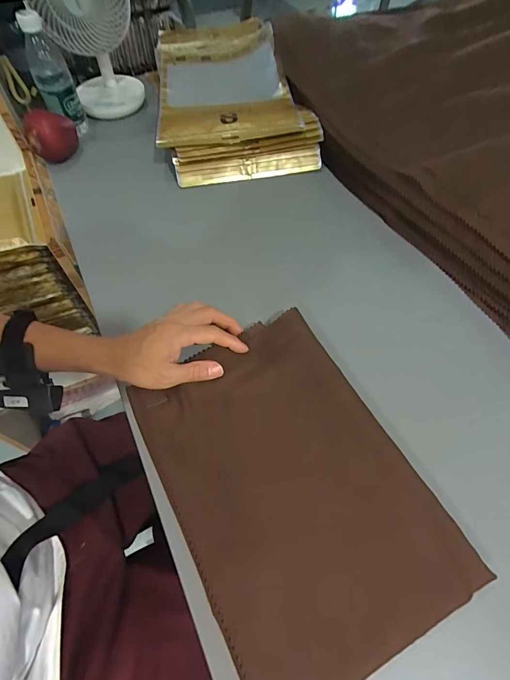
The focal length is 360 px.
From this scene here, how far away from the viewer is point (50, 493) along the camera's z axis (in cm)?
46.4

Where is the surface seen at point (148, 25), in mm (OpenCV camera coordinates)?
(-237, -700, 807)

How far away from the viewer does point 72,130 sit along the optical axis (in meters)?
0.631

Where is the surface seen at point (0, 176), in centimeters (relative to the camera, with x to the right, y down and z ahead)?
(-48.6, -31.1, 69.1)

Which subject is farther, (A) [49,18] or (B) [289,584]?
(A) [49,18]

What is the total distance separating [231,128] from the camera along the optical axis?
591mm

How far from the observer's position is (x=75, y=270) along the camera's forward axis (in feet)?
1.924

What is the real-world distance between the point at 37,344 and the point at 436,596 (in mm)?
438

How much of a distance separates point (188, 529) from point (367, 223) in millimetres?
503

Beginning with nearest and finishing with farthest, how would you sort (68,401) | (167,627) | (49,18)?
(167,627) < (49,18) < (68,401)

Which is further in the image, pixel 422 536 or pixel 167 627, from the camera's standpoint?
pixel 167 627

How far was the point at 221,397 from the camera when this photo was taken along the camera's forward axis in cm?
40.2

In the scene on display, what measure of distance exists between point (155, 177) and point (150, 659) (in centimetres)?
67.0

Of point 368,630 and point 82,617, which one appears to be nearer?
point 368,630

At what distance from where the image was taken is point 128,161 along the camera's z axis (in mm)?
665

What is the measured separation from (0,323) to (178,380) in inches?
7.46

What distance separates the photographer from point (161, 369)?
389 millimetres

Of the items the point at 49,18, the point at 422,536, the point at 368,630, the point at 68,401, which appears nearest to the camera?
the point at 368,630

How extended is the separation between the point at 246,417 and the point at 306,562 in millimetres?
143

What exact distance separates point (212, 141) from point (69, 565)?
616mm

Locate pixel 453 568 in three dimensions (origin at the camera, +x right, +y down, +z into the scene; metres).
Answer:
(0.171, 0.198, 0.314)

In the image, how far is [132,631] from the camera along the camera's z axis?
367 mm

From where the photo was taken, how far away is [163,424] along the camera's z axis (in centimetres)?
38.8
